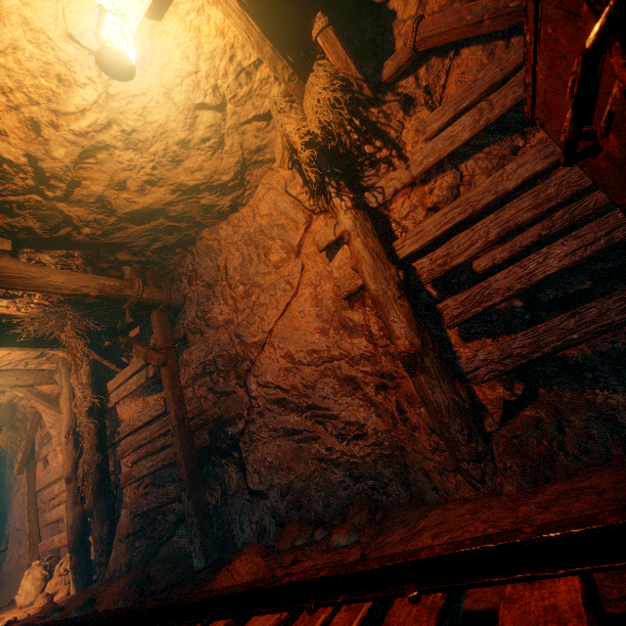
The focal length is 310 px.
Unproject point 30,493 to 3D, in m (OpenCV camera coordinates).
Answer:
(-6.84, 4.37, 7.58)

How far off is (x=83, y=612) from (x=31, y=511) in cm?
527

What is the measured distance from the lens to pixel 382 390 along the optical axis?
3.44 metres

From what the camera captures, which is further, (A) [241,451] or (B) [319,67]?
(A) [241,451]

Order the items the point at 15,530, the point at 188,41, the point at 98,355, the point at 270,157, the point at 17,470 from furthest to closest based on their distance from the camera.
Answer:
the point at 15,530, the point at 17,470, the point at 98,355, the point at 270,157, the point at 188,41

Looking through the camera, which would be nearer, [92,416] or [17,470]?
[92,416]

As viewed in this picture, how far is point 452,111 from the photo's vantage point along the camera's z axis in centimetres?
308

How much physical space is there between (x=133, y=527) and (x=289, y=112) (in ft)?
21.9

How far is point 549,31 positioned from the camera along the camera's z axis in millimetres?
877

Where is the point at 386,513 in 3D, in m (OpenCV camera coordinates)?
(0.74, 2.00, 3.13)

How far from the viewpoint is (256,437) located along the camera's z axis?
438cm

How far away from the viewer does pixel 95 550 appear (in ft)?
17.2

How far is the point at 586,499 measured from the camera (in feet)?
5.75

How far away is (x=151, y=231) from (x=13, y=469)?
10200 millimetres

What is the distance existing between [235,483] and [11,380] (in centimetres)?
571

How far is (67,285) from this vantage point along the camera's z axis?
4062 mm

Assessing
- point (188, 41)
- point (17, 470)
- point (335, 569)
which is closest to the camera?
point (335, 569)

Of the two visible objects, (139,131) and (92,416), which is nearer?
(139,131)

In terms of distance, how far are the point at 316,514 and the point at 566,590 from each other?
11.0 ft

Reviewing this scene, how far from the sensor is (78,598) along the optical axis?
4609mm

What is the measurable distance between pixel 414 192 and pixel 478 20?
1.41 m

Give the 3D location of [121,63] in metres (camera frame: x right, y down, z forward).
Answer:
(-1.32, -1.72, 2.16)

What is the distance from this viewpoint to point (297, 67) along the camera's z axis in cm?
333
